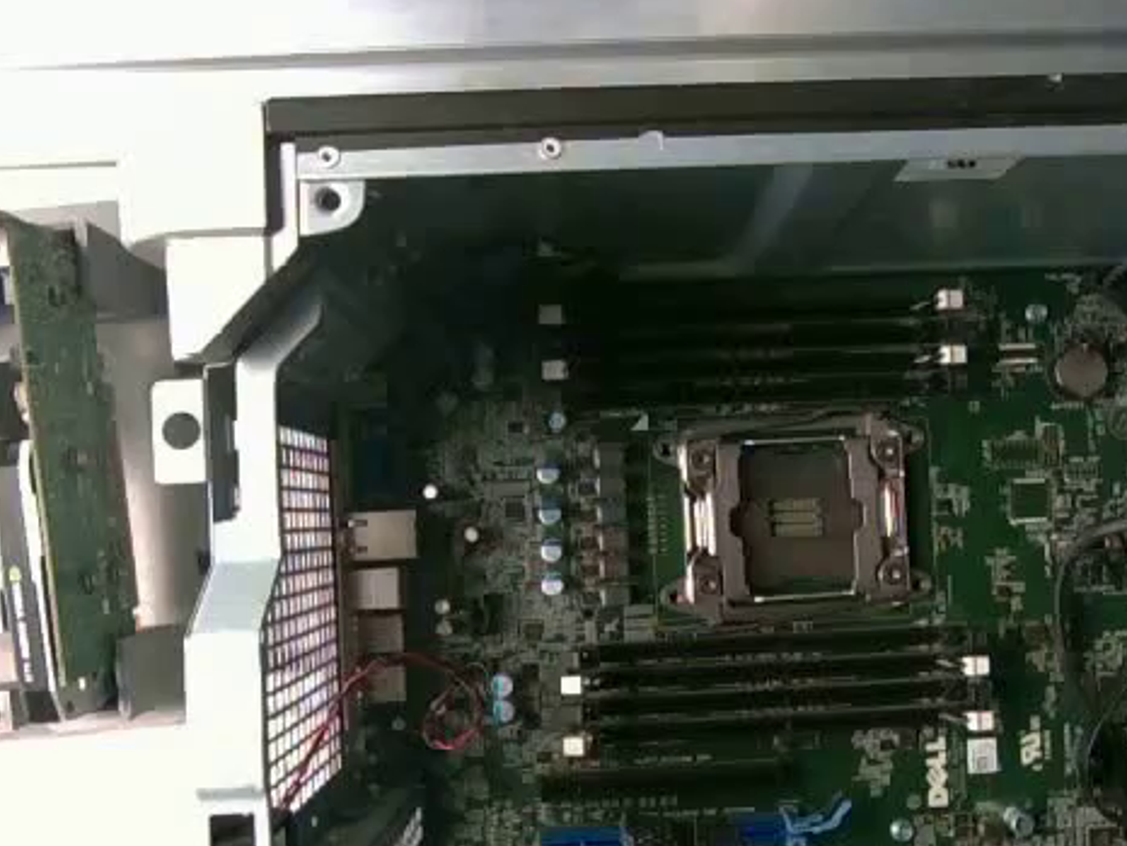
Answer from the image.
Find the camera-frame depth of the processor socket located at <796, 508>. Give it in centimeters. It's about 36.4 cm away.
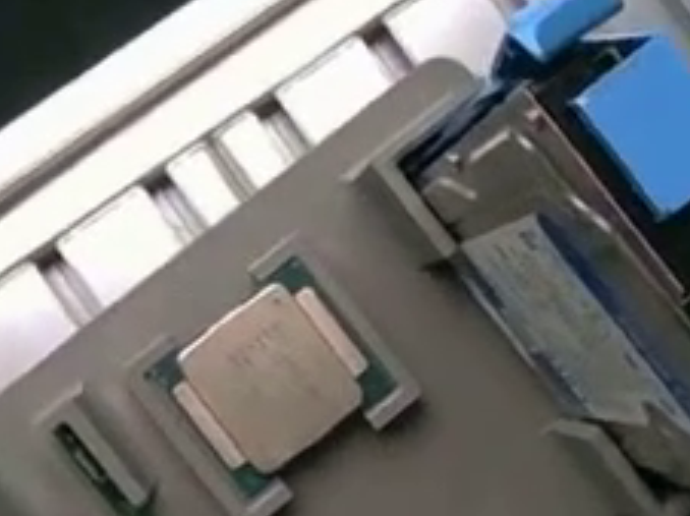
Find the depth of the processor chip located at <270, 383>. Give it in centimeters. It's about 33.5 cm away.
